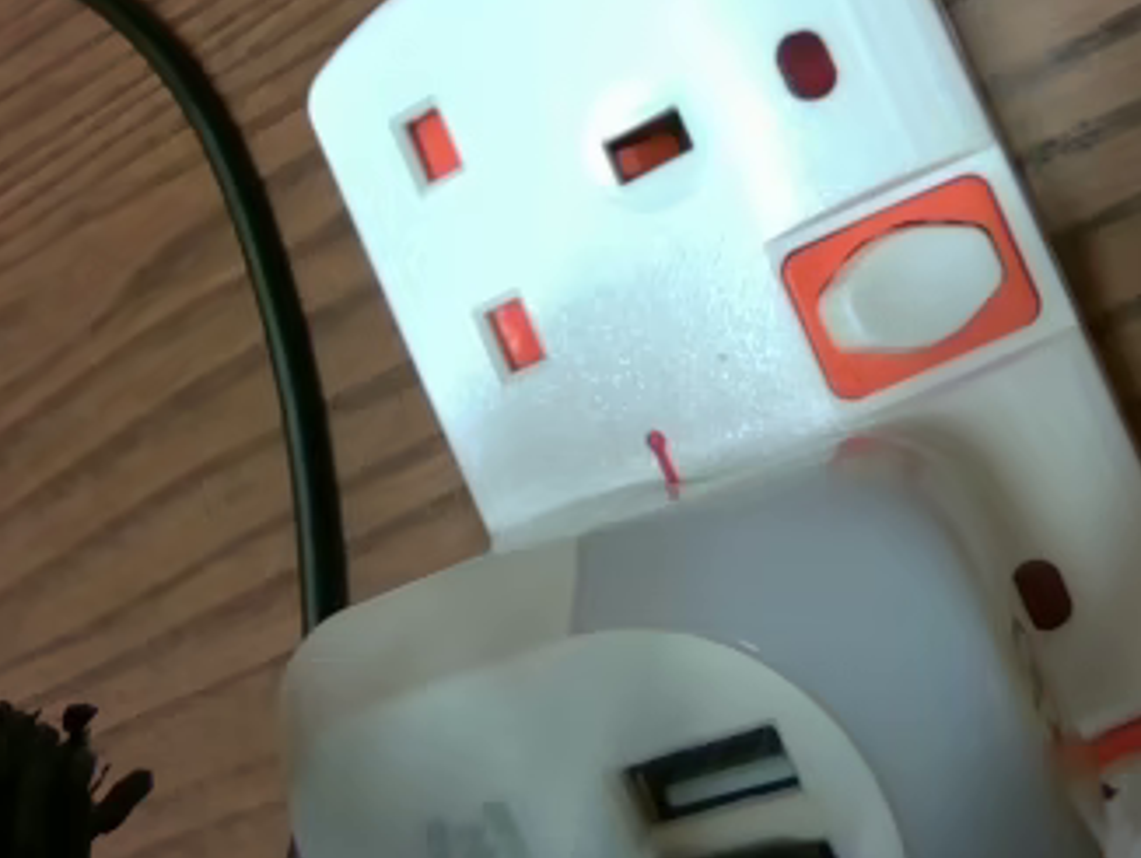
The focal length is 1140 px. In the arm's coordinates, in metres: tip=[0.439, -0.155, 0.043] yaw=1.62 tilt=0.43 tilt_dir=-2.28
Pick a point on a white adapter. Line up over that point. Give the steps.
White adapter: at (687, 194)
Where the gripper would land: (638, 779)
Offset right in the picture ≈ -0.004 m
Offset up in the picture ≈ 0.048 m
Picture right, in the arm's axes = (cos(yaw), sin(yaw)) = (cos(1.62), sin(1.62)) = (-0.049, 0.999)
Picture up, in the arm's axes = (-sin(yaw), cos(yaw)) = (-0.999, -0.049)
Move = offset right * picture right + offset up * picture up = -0.004 * (-0.049, 0.999) + 0.048 * (-0.999, -0.049) = (-0.048, -0.006) m
New position = tip + move = (0.439, -0.155) + (-0.048, -0.006) = (0.391, -0.161) m
Distance to move = sqrt((-0.048)^2 + (-0.006)^2) = 0.048 m
Lined up before moving (within 0.02 m)? 0.048 >= 0.02, so no
